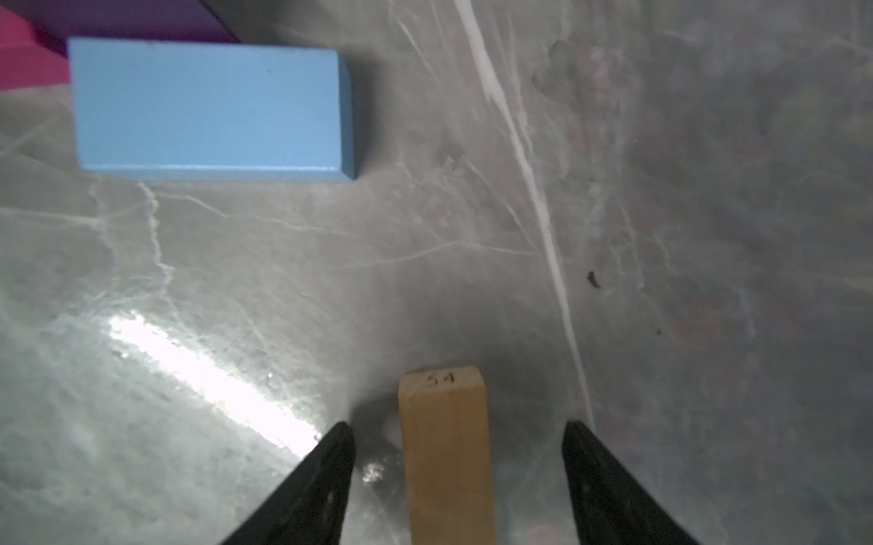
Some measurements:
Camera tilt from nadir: 8°
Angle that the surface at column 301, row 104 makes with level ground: 2°
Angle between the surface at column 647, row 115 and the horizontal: 0°
